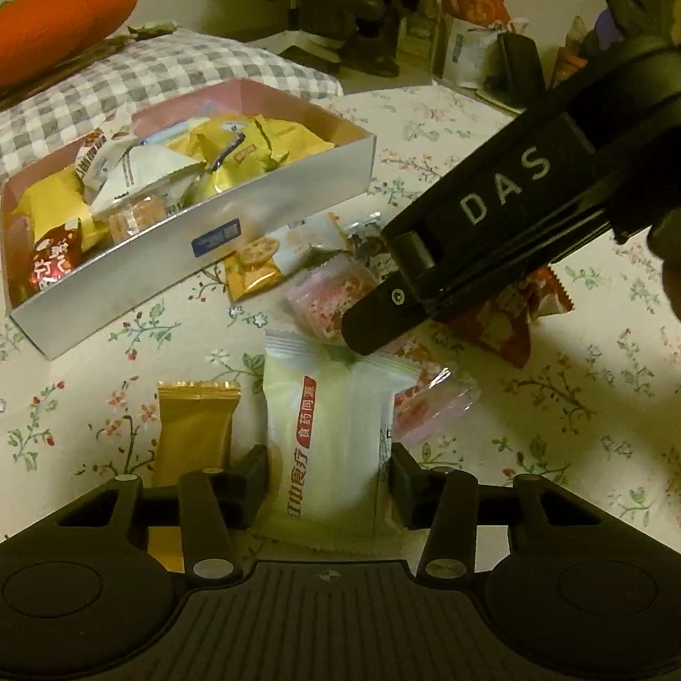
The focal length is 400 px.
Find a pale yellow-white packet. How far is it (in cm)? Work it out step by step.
Pixel: (331, 399)
Endpoints: (321, 549), (343, 347)
Size in pixels = sqrt((343 - 321)^2 + (549 - 347)^2) = 203 px
True size ≈ 7.7 cm
Distance from the camera = focal length * true size / size in pixels = 400 * 7.7 / 203 = 15.2 cm
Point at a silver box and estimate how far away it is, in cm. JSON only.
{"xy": [154, 260], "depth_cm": 19.9}
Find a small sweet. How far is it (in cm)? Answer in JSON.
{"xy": [57, 253], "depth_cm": 18.1}
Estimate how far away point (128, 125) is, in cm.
23.6
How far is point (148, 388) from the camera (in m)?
0.187
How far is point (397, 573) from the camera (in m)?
0.060
